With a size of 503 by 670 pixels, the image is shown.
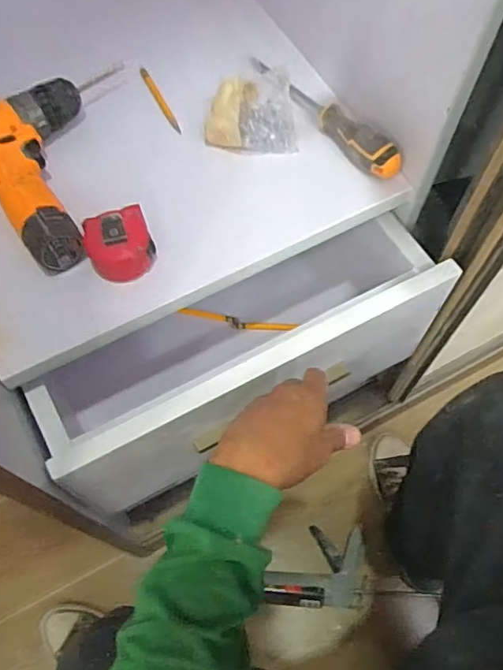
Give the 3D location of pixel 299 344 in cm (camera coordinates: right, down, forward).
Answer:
(5.2, 1.4, 55.0)

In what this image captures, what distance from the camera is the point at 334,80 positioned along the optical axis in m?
0.645

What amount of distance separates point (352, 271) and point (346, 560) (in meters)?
0.485

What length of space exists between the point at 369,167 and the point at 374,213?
4.8 centimetres

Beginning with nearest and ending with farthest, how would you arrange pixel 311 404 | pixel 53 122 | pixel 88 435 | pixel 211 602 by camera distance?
pixel 211 602, pixel 311 404, pixel 88 435, pixel 53 122

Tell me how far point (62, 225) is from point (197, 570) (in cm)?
35.0

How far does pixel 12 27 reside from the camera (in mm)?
650

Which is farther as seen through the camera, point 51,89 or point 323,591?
point 323,591

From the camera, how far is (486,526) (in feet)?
1.459

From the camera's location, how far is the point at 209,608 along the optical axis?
30.4 centimetres

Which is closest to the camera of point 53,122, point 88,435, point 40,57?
point 88,435

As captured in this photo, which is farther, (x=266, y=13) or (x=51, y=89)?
(x=266, y=13)

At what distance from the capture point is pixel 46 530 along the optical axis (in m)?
0.977

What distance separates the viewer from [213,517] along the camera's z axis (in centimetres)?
32.1

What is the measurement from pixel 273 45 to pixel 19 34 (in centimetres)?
29.2

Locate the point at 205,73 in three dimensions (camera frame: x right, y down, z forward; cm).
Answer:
(-5.4, -29.4, 66.2)

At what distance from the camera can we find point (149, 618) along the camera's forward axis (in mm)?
308

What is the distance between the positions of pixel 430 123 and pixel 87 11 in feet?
1.478

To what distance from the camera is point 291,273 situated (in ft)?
2.437

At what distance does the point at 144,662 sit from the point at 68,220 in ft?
1.307

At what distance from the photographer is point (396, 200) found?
60.3cm

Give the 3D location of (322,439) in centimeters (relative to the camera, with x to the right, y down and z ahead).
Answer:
(5.8, 8.8, 41.0)
